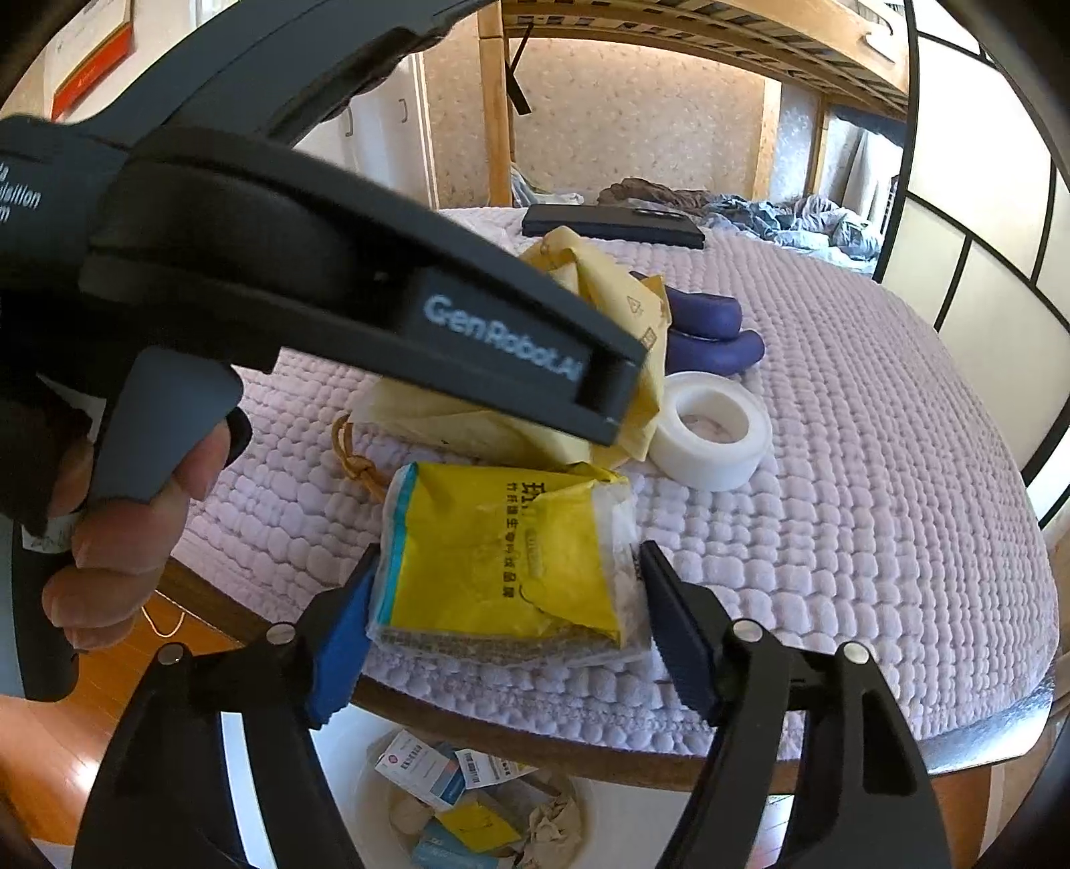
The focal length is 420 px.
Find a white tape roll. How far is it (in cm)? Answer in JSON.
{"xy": [700, 462], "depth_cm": 14.4}
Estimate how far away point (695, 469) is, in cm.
14.5
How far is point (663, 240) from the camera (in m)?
0.312
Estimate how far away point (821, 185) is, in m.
1.693
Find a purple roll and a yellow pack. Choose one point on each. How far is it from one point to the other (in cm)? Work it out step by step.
Purple roll: at (689, 351), depth ≈ 17.8 cm
Yellow pack: at (510, 565), depth ≈ 10.0 cm
Gap in the image plane ≈ 11.3 cm
Depth gap = 17.8 - 10.0 = 7.8 cm
Total distance = √(gap in the image plane² + depth gap²) = √(11.3² + 7.8²) = 13.7 cm
